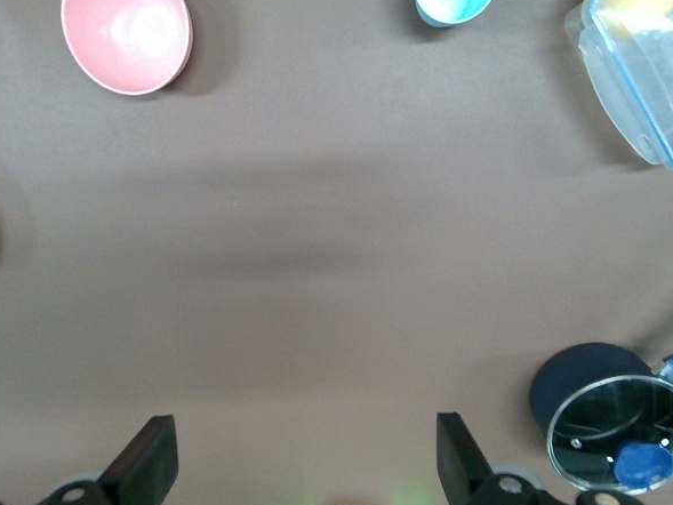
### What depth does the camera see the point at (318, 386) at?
Somewhere near 62.5 centimetres.

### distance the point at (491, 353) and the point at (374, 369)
That's roughly 15.9 centimetres.

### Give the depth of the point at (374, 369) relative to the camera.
Roughly 60.9 centimetres.

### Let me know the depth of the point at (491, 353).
Close to 58.7 centimetres.

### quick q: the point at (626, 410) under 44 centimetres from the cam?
No

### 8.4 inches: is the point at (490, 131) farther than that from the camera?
Yes

